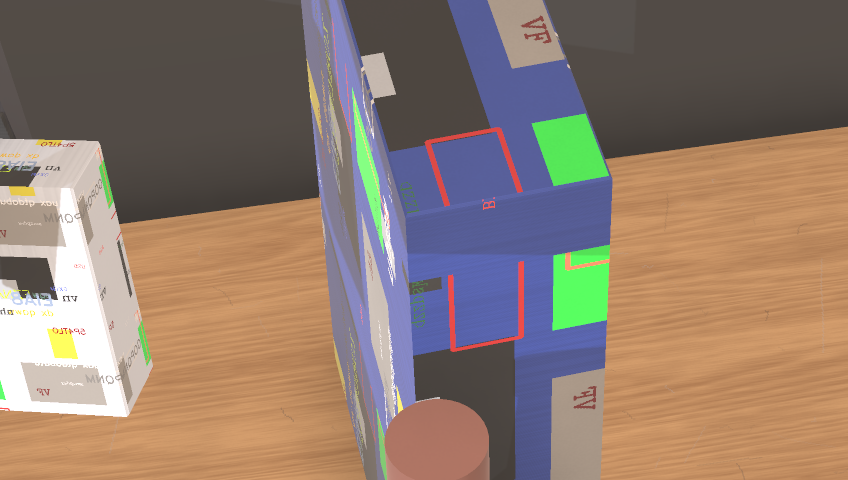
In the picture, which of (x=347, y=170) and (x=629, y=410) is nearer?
(x=347, y=170)

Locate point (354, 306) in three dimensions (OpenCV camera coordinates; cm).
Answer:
(-2.5, 2.4, 86.2)

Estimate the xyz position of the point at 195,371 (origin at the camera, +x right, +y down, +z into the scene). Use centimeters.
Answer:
(-9.6, 5.5, 99.5)

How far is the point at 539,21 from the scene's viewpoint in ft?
2.311

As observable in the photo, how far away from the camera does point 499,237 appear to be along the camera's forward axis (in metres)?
0.670

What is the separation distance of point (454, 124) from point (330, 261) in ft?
0.851

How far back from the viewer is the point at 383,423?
835mm

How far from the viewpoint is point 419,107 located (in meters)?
0.682

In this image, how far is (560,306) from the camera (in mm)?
699

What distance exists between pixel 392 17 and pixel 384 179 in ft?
0.172

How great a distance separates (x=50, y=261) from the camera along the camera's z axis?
28.60 inches

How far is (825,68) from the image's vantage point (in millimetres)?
1067

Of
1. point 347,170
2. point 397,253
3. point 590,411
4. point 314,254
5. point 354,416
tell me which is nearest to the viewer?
point 397,253

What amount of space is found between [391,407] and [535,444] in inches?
2.65

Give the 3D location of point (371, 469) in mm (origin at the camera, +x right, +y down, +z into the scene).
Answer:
(-20, 89, 921)

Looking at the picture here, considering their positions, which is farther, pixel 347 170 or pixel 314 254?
pixel 314 254

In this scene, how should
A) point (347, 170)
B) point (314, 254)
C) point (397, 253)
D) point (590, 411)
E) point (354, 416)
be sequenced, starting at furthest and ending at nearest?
point (314, 254) → point (354, 416) → point (347, 170) → point (590, 411) → point (397, 253)

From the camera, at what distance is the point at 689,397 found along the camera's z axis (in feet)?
3.208

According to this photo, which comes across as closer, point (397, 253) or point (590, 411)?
point (397, 253)

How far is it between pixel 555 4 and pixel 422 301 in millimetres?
354

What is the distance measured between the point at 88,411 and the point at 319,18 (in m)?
0.151

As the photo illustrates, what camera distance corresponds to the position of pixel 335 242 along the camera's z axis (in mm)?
891

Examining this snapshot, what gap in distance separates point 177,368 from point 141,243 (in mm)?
74
